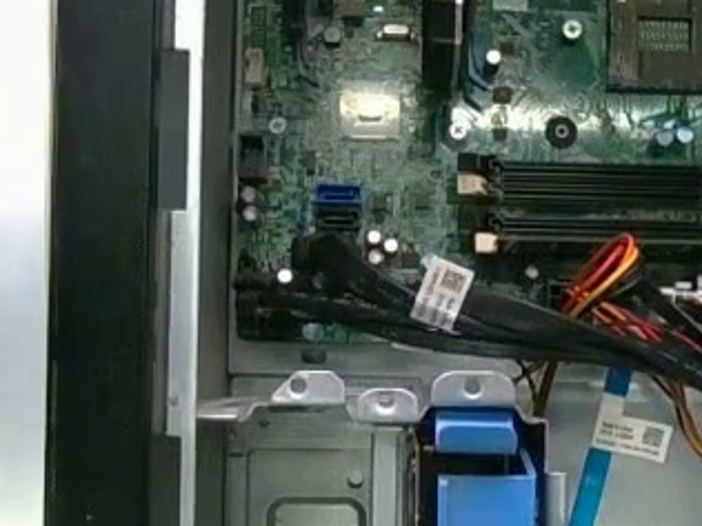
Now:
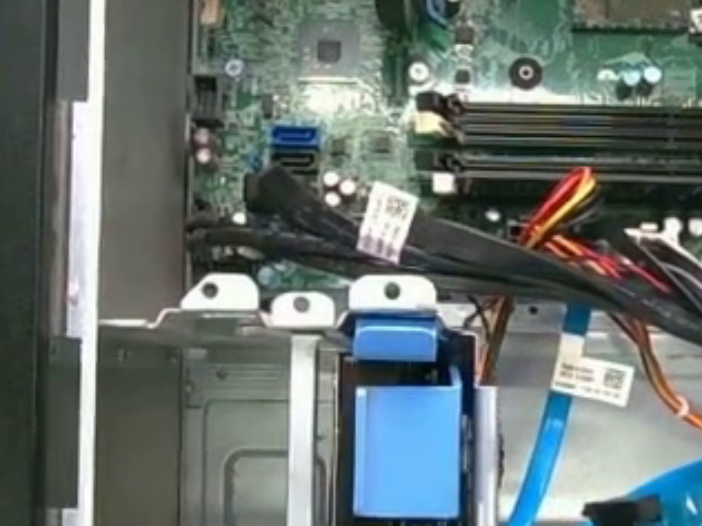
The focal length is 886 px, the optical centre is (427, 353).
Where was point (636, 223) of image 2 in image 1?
[671, 281]
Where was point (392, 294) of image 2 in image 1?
[471, 390]
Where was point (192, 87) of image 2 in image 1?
[236, 145]
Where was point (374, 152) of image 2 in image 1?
[414, 208]
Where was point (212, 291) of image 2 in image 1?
[300, 386]
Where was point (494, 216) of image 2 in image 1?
[532, 273]
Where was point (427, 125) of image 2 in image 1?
[470, 186]
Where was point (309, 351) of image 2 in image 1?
[391, 441]
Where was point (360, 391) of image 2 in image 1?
[442, 481]
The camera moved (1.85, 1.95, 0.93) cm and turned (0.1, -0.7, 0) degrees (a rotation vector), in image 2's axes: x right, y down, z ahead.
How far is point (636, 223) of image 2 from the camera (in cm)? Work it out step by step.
Same point in image 1: (671, 281)
Lens distortion: small
Corrected for the turn = (671, 281) rotated by (-0.1, 0.7, 0) degrees = (683, 282)
Disparity in y = 282 - 223 = 59 px
Pixels from centre = 282 - 353 = -71 px
Depth = (focal length * move down - pixels from centre * move ahead) / disparity = (886 * 1.95 - (-71) * 0.93) / 59 = (1727.7 - (-66.03)) / 59 = 1793.73 / 59 = 30.4 cm
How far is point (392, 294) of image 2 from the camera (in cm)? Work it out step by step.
Same point in image 1: (471, 390)
Lens distortion: small
Corrected for the turn = (471, 390) rotated by (-0.1, 0.7, 0) degrees = (482, 392)
Disparity in y = 392 - 294 = 98 px
Pixels from centre = 392 - 353 = 39 px
Depth = (focal length * move down - pixels from centre * move ahead) / disparity = (886 * 1.95 - 39 * 0.93) / 98 = (1727.7 - 36.27) / 98 = 1691.43 / 98 = 17.3 cm
